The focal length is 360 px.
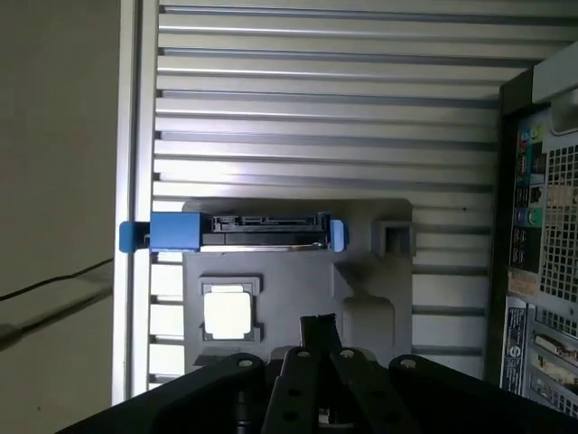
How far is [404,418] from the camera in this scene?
0.261ft

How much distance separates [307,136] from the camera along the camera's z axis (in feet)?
1.142

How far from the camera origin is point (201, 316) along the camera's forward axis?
33.7 centimetres

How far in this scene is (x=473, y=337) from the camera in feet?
1.145

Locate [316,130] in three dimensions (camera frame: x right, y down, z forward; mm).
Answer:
(27, -89, 348)

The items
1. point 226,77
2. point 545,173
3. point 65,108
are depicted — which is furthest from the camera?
point 65,108

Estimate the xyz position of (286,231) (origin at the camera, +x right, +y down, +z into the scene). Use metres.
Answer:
(-0.001, 0.005, 0.197)

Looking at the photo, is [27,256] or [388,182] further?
[27,256]

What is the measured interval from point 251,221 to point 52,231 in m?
1.286

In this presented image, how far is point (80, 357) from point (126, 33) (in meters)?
1.207

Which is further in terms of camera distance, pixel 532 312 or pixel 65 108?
pixel 65 108

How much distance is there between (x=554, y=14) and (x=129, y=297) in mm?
498

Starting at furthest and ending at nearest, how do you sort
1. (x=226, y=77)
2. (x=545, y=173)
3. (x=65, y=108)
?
(x=65, y=108)
(x=226, y=77)
(x=545, y=173)

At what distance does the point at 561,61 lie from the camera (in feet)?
0.905

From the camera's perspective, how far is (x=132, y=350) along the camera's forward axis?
35.1 cm

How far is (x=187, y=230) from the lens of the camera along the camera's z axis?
0.625 feet

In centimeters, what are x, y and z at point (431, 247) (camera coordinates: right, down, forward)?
(13.9, 2.5, 34.9)

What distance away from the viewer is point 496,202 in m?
0.351

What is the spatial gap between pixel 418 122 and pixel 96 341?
126.6cm

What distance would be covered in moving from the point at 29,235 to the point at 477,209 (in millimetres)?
1391

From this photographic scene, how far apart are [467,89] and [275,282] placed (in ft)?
0.870

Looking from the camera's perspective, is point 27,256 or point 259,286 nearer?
point 259,286

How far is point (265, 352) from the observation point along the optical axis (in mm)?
335
